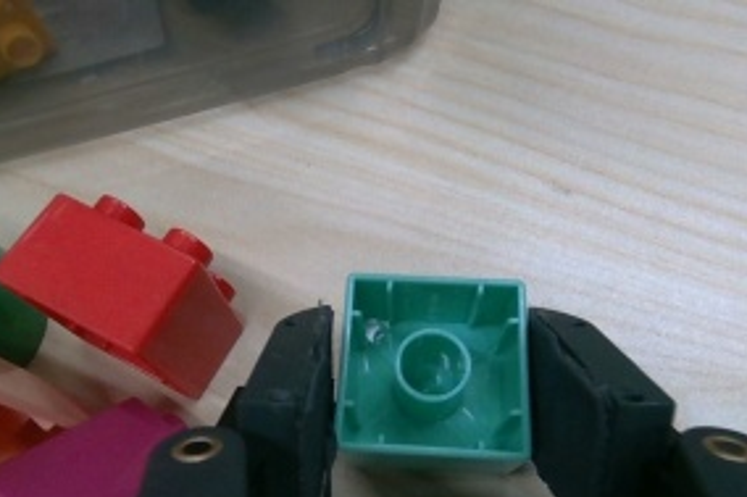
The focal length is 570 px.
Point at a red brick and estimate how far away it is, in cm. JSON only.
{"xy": [114, 282], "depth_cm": 9.6}
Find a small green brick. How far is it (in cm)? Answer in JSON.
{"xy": [432, 377], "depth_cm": 9.3}
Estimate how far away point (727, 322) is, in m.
0.12
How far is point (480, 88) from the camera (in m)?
0.15
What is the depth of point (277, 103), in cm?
14.9
